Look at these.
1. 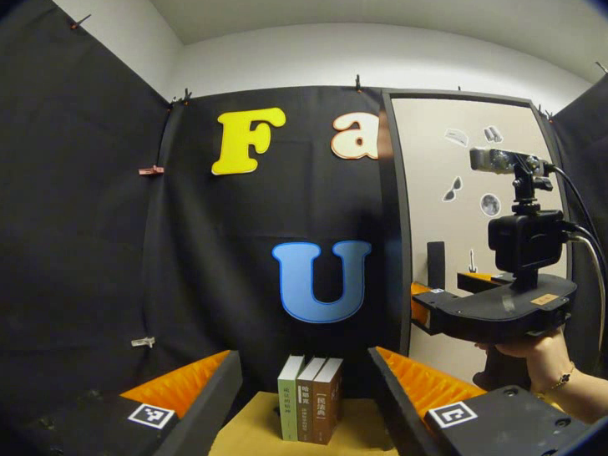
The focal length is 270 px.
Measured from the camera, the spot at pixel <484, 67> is 43.5 in away.
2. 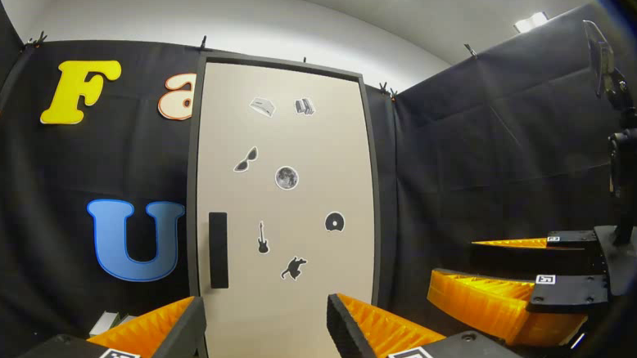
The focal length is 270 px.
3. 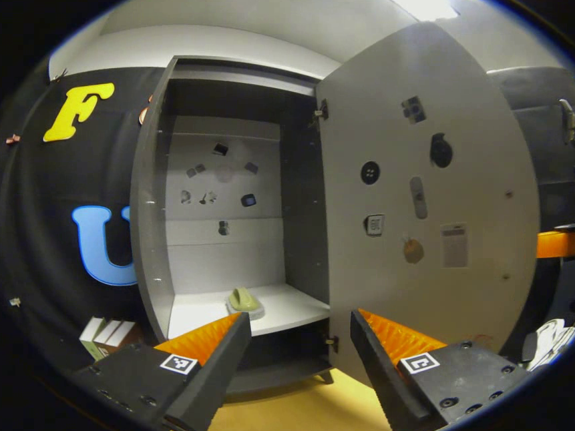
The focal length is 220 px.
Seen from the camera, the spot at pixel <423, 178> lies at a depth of 9.4 in.
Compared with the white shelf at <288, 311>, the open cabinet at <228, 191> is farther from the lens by 7.4 in.
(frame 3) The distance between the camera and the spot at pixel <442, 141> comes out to 8.1 in.
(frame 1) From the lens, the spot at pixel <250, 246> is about 36.6 in away.
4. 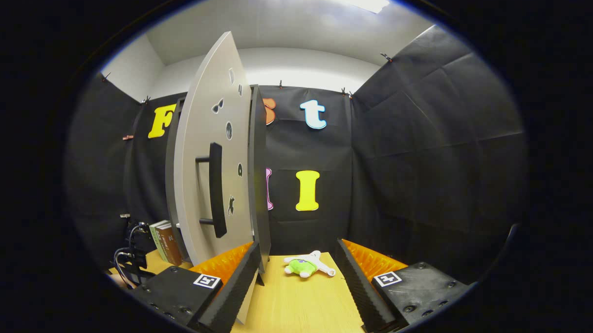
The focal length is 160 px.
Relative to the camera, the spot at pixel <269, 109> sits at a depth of 39.7 in.
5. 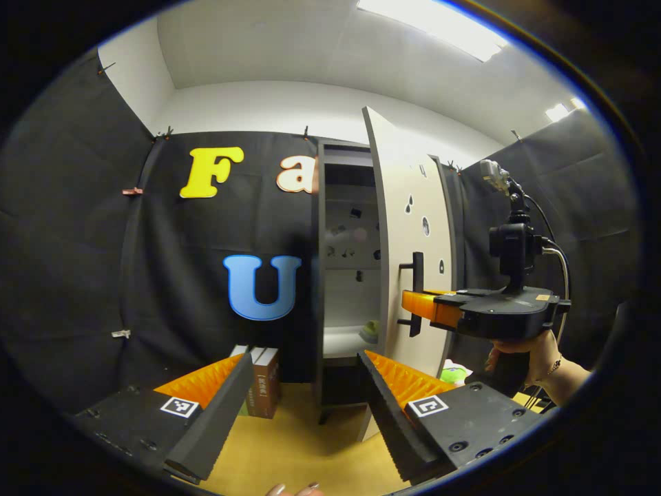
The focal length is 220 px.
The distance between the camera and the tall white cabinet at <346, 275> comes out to 32.4 in.
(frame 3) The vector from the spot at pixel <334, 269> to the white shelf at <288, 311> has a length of 6.1 in.
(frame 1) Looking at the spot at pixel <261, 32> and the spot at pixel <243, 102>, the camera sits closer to the spot at pixel <243, 102>.
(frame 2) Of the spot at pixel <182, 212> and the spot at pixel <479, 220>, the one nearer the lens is the spot at pixel <182, 212>.
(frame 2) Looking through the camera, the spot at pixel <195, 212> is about 16.2 in away.
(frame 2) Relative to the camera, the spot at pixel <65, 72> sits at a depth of 22.7 in.
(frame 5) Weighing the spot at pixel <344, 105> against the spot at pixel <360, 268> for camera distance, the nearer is the spot at pixel <360, 268>.
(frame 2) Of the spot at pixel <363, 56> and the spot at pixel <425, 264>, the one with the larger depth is the spot at pixel <363, 56>.
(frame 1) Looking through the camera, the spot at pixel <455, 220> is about 17.1 in away.
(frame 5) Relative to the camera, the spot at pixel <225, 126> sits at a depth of 43.5 in.
